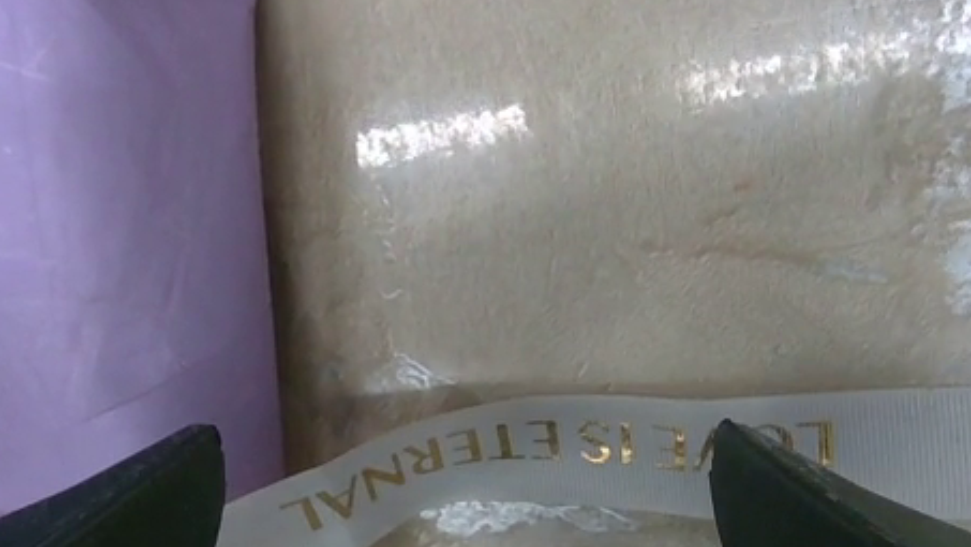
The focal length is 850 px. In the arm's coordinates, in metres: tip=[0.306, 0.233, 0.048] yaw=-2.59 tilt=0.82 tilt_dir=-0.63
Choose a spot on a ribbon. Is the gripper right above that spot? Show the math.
Ribbon: pixel (963, 453)
Going straight down, the gripper lands at: (527, 407)
Offset right in the image ≈ 0.084 m
Offset up in the image ≈ -0.003 m
Image right, in the arm's axes = (cos(yaw), sin(yaw)) = (cos(-2.59), sin(-2.59)) = (-0.852, -0.524)
Image up, in the arm's axes = (-sin(yaw), cos(yaw)) = (0.524, -0.852)
Move = offset right × image right + offset up × image up = 0.084 × (-0.852, -0.524) + (-0.003) × (0.524, -0.852) = (-0.073, -0.041) m
Goal = tip + move = (0.306, 0.233) + (-0.073, -0.041) = (0.233, 0.192) m
Distance to move = √((-0.073)² + (-0.041)²) = 0.084 m
Lined up (within 0.02 m)? 0.084 ≥ 0.02, so no
